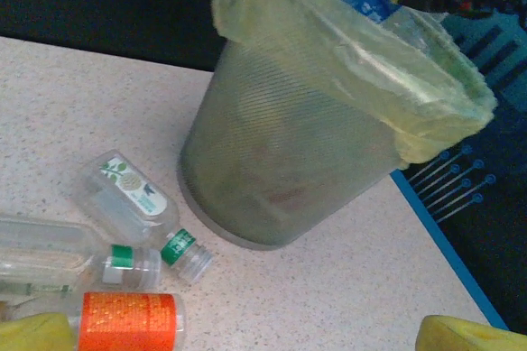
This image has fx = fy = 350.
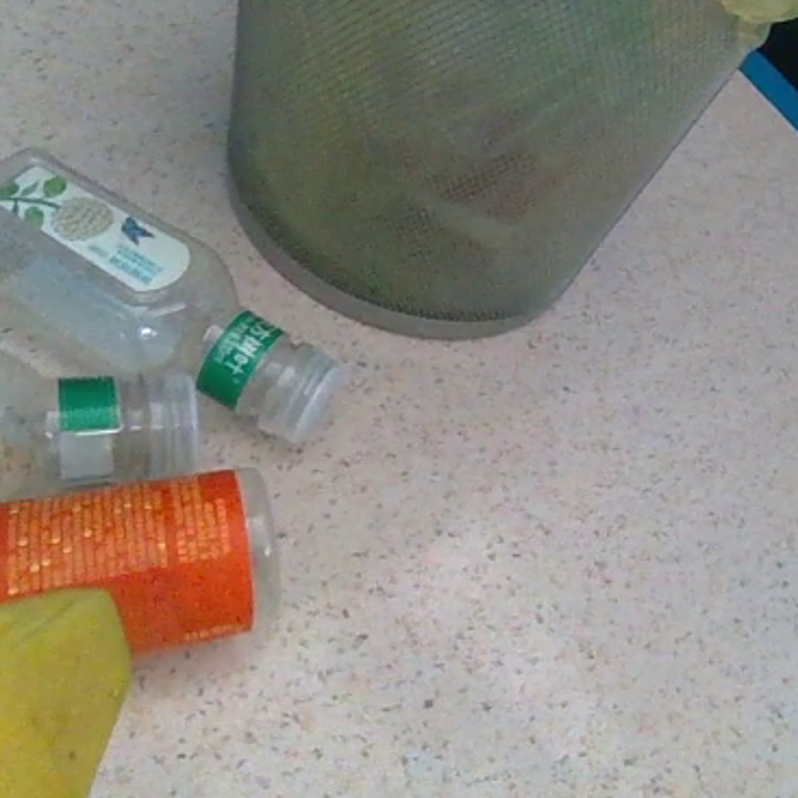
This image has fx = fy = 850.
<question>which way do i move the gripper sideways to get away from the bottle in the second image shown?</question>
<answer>right</answer>
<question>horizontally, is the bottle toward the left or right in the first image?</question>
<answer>left</answer>
